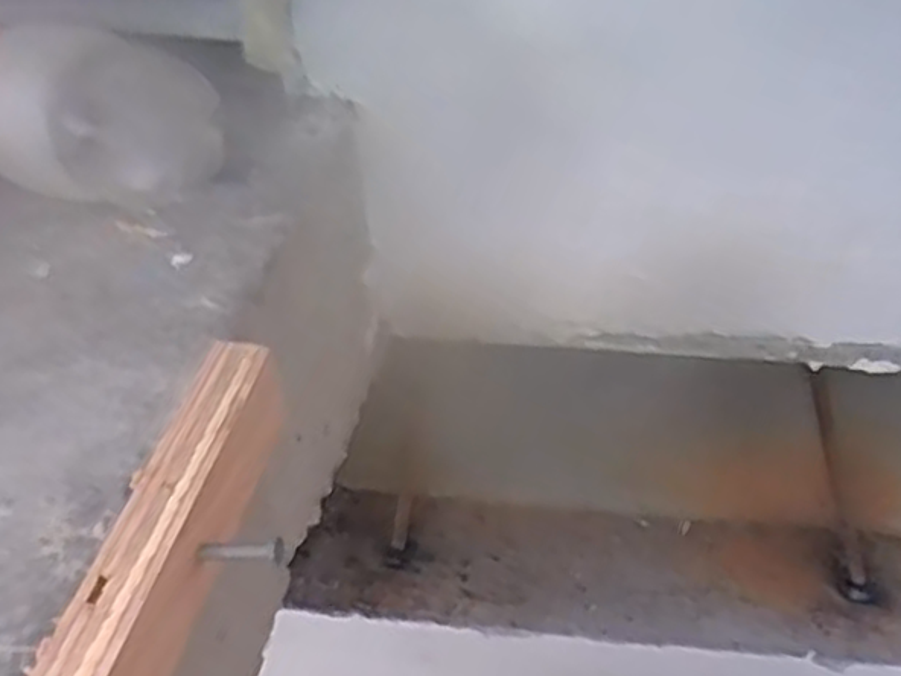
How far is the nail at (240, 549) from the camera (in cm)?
27.8
